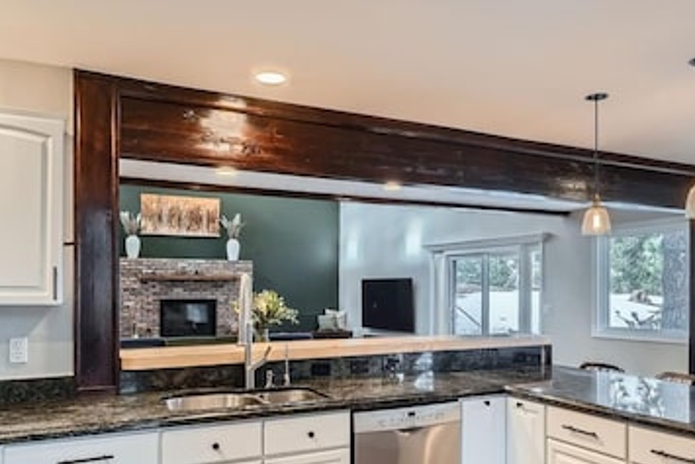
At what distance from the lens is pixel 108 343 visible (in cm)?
292

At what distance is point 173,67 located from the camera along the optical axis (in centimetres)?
294

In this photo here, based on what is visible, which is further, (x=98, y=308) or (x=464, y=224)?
(x=464, y=224)

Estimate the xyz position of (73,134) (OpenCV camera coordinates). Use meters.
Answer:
(-1.24, -0.43, 2.93)

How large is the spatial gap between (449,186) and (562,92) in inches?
36.9

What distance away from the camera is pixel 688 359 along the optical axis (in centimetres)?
528

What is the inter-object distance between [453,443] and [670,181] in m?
3.09

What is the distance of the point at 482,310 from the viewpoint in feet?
24.4

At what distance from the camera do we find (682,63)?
2834 millimetres

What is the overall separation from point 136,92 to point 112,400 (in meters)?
1.43

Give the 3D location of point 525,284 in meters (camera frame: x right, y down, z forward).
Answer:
(1.96, 0.59, 6.91)

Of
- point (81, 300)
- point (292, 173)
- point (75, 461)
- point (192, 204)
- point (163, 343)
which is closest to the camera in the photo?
point (75, 461)

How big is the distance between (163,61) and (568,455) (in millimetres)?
2540

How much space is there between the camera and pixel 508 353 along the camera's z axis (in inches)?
164

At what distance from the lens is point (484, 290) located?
745 centimetres

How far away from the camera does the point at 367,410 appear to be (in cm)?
287

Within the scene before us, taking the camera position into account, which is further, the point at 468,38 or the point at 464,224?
the point at 464,224

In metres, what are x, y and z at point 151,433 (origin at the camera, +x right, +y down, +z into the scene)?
(-0.76, 0.79, 2.42)

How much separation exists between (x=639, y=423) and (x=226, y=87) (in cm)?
241

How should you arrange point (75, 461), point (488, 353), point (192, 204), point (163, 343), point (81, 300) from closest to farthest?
point (75, 461) < point (81, 300) < point (488, 353) < point (163, 343) < point (192, 204)

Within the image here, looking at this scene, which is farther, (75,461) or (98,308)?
(98,308)

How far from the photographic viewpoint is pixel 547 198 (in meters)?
4.45

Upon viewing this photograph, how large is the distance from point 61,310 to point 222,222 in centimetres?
569
